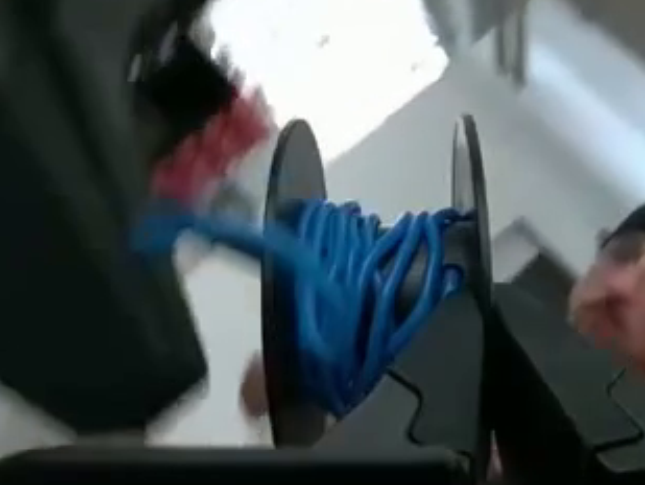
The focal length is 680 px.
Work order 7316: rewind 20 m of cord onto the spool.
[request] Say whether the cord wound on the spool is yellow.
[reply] No, it's blue.
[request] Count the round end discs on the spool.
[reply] There are two round end discs on the spool.
[request] Which one is closer up, the spot at [205, 5] or the spot at [111, 57]?
[reply] spot at [111, 57]
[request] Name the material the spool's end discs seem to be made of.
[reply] Dark plastic, it seems
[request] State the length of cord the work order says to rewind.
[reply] The work order says to rewind 20 m of cord.
